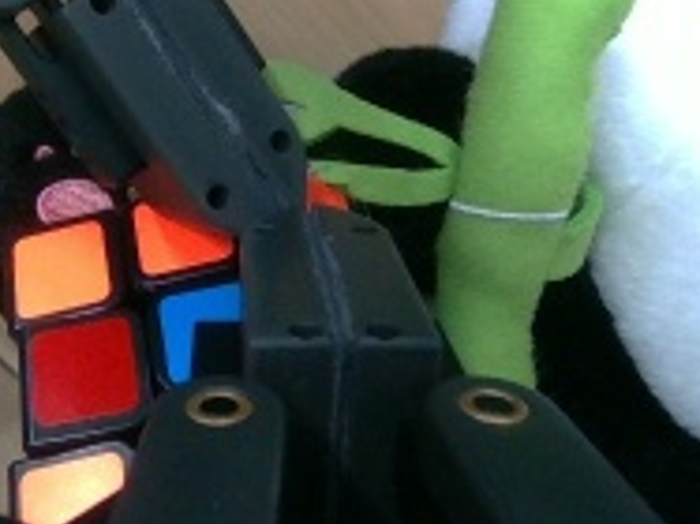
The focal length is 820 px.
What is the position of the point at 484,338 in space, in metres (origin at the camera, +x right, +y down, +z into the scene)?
(0.019, 0.011, 0.120)

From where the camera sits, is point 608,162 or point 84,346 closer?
point 84,346

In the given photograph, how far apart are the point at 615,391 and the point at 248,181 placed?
0.07m

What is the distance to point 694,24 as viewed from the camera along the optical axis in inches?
5.40

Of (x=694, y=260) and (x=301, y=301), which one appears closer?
(x=301, y=301)

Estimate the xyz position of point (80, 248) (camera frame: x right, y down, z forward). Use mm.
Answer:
(-35, -2, 102)

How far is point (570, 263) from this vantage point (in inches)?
5.07

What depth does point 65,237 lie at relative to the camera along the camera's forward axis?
4.08 inches

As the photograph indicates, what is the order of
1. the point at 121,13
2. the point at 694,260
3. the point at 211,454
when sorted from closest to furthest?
the point at 211,454 → the point at 121,13 → the point at 694,260

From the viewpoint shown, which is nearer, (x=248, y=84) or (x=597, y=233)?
(x=248, y=84)

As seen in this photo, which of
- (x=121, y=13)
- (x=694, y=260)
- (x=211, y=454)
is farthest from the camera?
(x=694, y=260)

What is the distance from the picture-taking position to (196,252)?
95mm

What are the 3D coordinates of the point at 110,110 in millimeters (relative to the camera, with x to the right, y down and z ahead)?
(-30, -19, 98)

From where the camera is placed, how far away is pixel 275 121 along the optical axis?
0.341ft

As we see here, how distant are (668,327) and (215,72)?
0.266ft

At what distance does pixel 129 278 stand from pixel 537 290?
0.203 ft

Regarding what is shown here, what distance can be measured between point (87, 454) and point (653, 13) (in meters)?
0.11

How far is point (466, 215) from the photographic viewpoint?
12.1cm

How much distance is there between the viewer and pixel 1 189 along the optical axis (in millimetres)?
129

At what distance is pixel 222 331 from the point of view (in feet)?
0.30

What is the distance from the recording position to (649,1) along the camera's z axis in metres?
0.14

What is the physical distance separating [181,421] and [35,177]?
0.255 feet

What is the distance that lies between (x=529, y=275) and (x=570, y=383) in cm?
2.3
